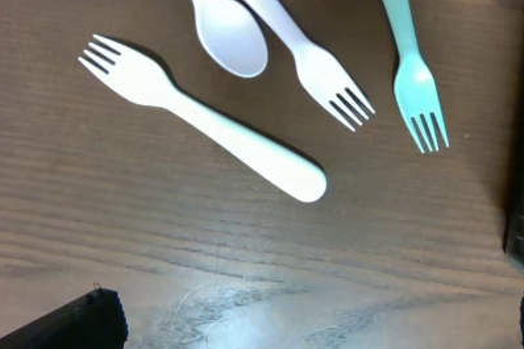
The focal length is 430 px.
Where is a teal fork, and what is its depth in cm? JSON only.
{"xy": [415, 90], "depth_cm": 25.7}
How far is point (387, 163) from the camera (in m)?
0.261
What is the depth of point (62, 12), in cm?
24.2
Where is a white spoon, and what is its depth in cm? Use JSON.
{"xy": [231, 36], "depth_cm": 24.8}
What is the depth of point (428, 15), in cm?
26.3
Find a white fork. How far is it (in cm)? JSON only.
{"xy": [125, 70], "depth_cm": 24.4}
